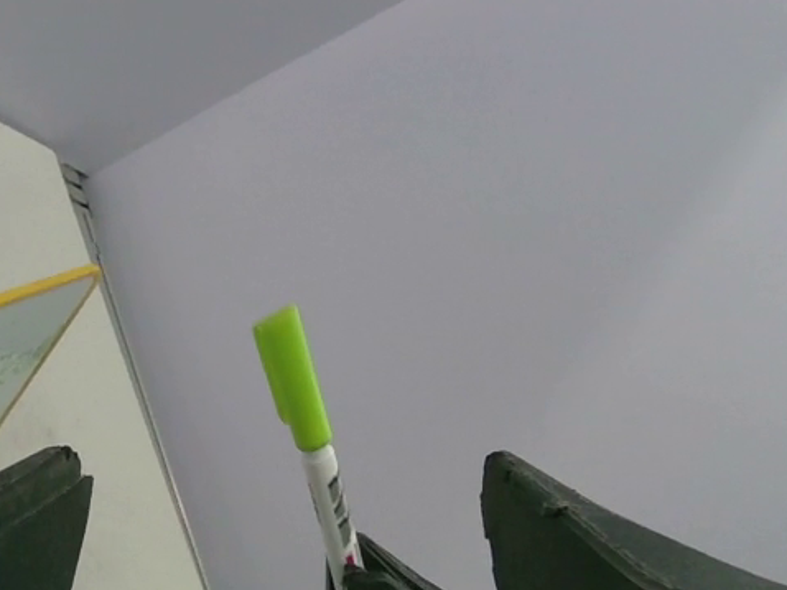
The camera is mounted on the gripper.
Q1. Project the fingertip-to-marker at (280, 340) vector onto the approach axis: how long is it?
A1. Roughly 4.7 cm.

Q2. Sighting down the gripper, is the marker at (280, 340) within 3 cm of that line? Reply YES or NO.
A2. YES.

